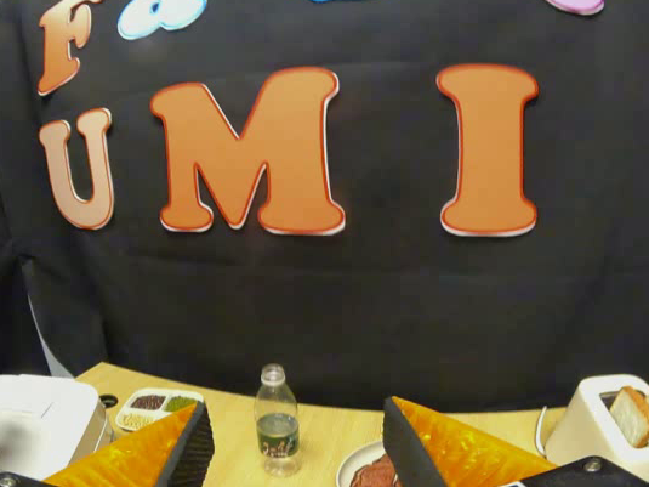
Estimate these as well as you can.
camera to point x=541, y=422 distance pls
0.550 m.

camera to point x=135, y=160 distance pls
0.682 m.

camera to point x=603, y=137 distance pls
0.498 m.

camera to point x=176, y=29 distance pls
0.593 m.

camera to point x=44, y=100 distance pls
0.695 m.

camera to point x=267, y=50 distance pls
0.577 m.

